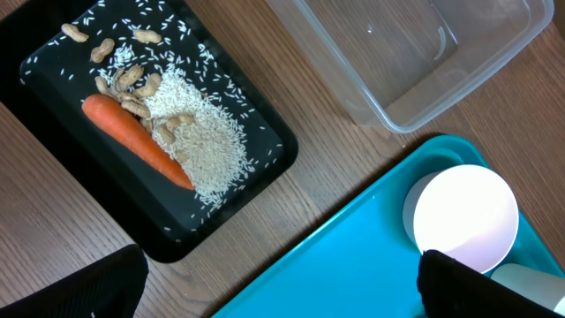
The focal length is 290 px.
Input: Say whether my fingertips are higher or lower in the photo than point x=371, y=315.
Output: Higher.
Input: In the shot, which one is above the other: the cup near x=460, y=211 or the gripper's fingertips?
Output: The cup near x=460, y=211.
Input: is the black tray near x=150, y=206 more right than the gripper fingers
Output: No.
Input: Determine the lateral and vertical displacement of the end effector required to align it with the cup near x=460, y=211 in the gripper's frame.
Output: Right by 207mm / down by 129mm.
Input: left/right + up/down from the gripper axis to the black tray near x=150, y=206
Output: Left by 145mm / down by 111mm.
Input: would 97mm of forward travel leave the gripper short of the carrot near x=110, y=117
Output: Yes.
